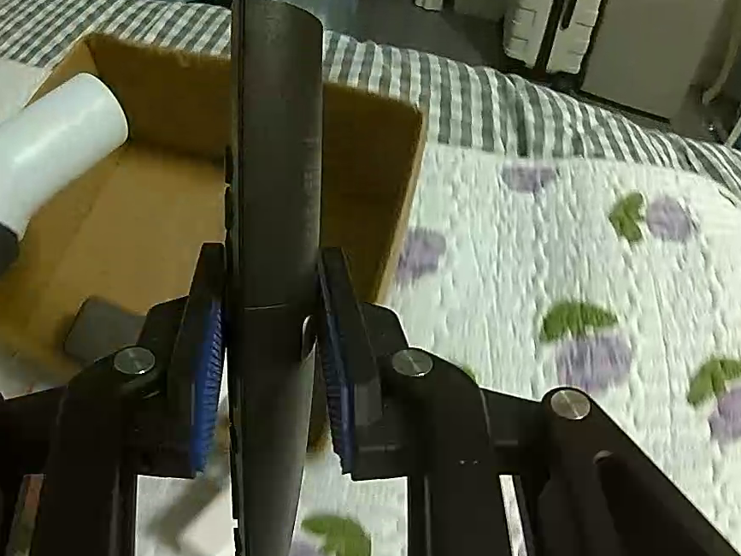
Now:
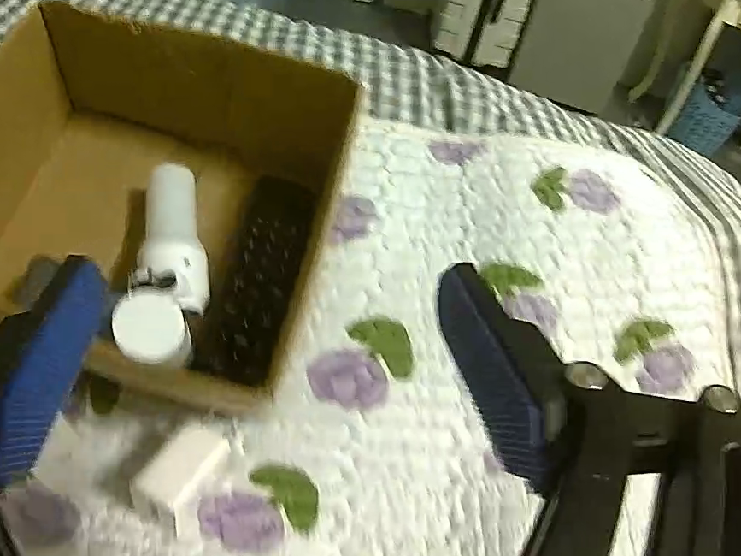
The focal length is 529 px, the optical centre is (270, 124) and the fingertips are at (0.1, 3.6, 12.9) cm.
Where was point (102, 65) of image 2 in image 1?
[155, 96]
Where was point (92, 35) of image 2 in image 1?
[142, 66]
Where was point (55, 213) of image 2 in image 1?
[112, 250]
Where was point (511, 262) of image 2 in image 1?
[585, 298]
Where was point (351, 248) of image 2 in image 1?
[420, 285]
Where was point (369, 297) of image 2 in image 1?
[437, 337]
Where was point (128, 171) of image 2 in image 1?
[186, 204]
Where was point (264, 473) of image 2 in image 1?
[318, 522]
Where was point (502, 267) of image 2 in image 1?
[576, 304]
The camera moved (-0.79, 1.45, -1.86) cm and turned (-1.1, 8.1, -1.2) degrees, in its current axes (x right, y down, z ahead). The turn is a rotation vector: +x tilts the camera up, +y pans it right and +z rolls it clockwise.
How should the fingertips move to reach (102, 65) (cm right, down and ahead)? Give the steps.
In image 1: (155, 96)
Lens distortion: too large to triangulate
Estimated depth ≈ 35.1 cm
Right of the camera ≈ -11.7 cm
Down from the camera ≈ -4.1 cm
From the fingertips = (right, down, depth) - fingertips = (-11.7, -4.1, 35.1) - (0.1, 3.6, 12.9) = (-11.8, -7.7, 22.2) cm
Between the fingers? no
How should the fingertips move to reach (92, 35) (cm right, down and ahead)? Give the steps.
In image 1: (142, 66)
Lens distortion: too large to triangulate
Estimated depth ≈ 33.1 cm
Right of the camera ≈ -11.7 cm
Down from the camera ≈ -5.8 cm
From the fingertips = (right, down, depth) - fingertips = (-11.7, -5.8, 33.1) - (0.1, 3.6, 12.9) = (-11.8, -9.4, 20.2) cm
Between the fingers? no
